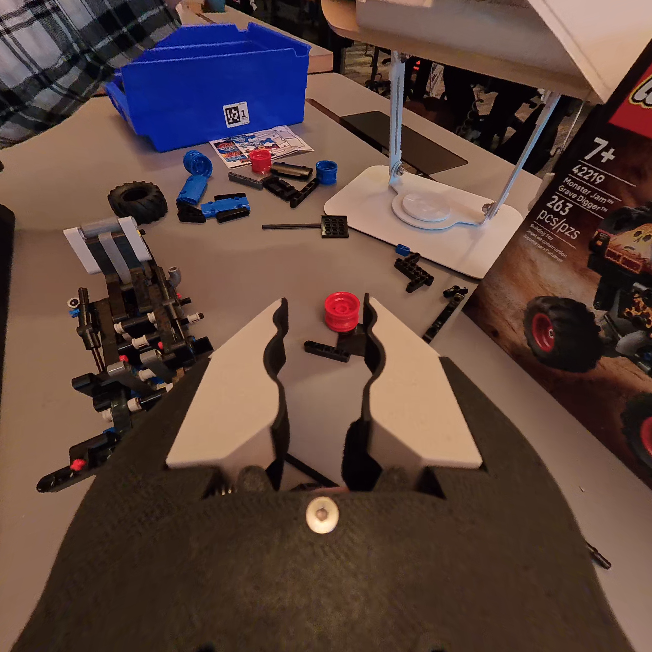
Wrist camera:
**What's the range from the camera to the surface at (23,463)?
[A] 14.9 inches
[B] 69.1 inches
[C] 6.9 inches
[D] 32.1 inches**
[C]

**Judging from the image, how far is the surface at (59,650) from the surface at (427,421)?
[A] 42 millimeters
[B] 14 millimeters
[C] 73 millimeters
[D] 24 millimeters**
[C]

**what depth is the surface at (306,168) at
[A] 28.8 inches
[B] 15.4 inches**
[B]

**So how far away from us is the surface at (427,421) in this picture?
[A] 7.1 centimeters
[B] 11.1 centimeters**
[A]

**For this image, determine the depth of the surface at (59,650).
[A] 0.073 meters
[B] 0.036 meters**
[B]

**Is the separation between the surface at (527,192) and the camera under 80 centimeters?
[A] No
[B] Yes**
[B]

